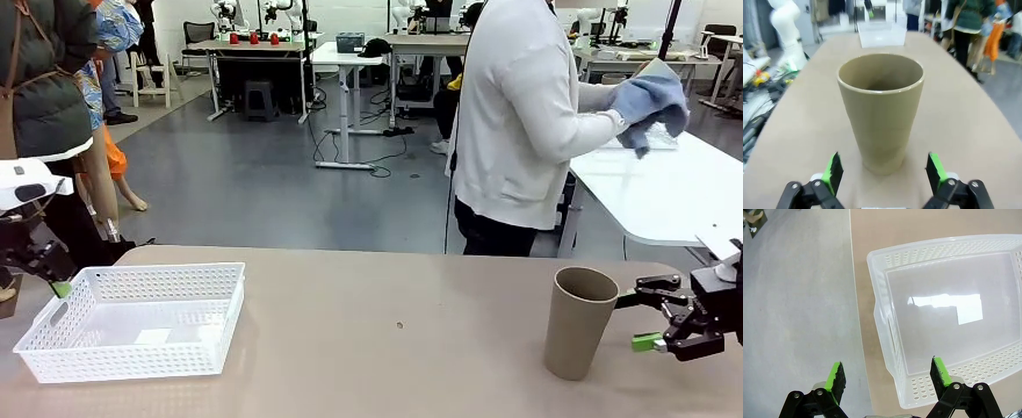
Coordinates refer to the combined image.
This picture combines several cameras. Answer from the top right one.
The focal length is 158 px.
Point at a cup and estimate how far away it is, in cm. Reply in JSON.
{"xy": [880, 109], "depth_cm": 13.0}
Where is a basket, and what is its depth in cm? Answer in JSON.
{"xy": [881, 35], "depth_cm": 62.5}
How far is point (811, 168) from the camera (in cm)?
23.4
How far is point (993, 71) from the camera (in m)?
2.31
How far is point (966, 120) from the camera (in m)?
0.32
